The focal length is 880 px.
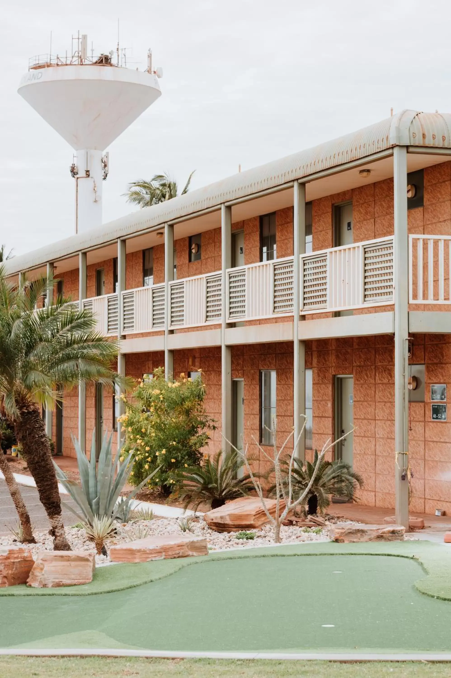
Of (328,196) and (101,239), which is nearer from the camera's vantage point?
(328,196)

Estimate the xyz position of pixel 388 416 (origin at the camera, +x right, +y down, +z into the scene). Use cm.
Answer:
(283, 135, 1536)

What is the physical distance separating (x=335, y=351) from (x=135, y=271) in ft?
32.0

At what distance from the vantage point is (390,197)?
15.4 m

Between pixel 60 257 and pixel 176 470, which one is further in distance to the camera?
pixel 60 257

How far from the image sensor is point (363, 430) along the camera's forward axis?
1591 cm

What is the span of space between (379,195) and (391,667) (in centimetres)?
1100

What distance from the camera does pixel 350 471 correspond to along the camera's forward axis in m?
13.9

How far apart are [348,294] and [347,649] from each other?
26.2ft

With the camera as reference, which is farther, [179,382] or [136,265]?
[136,265]

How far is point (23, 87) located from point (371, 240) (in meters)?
29.0

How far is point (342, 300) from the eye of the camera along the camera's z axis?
13883 mm

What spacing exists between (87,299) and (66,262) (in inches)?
122

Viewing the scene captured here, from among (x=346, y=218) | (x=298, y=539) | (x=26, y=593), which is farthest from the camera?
(x=346, y=218)

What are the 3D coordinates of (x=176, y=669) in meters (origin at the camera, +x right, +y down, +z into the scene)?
(-0.34, 2.30, 6.13)

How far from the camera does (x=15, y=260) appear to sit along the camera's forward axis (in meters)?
28.3

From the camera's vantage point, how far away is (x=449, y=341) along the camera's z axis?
14039mm

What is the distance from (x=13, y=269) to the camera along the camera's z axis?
2834 cm

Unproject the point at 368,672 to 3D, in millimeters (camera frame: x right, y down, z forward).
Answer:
(935, 2182, 5770)

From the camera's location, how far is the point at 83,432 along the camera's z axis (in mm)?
23016

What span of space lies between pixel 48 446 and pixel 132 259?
12.8 metres

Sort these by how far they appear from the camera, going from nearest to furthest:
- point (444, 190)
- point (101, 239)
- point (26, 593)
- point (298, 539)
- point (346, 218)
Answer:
point (26, 593), point (298, 539), point (444, 190), point (346, 218), point (101, 239)

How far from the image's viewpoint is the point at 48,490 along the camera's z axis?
41.5 ft
